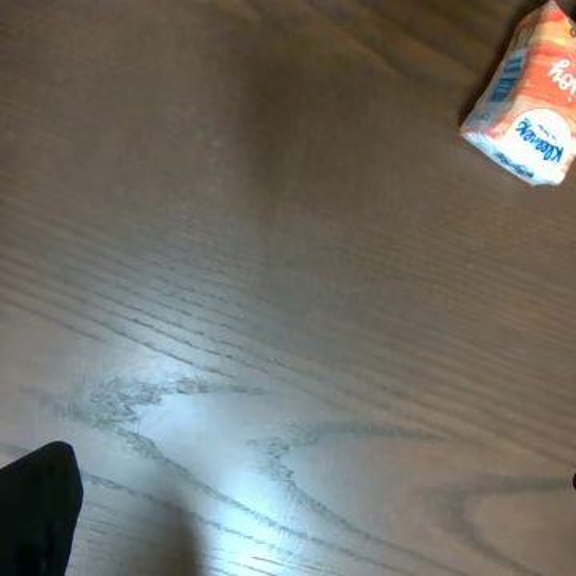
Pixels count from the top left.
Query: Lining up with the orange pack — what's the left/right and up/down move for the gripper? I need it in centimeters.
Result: 10.1 to the right and 4.0 up
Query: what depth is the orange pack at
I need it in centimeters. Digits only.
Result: 24.5
